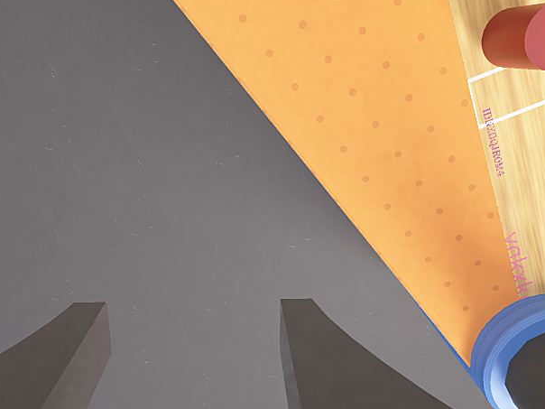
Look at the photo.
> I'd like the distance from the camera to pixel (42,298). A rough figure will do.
About 1036 mm.
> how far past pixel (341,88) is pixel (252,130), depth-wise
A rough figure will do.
About 698 mm.
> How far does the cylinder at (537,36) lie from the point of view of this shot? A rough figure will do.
About 226 mm.
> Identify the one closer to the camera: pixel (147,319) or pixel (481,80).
Pixel (481,80).
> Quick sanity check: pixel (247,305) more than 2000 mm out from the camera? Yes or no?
No.
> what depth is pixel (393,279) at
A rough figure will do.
About 1095 mm.
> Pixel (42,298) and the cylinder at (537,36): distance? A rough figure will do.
About 1067 mm.
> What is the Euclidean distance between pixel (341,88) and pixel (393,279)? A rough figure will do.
About 894 mm.
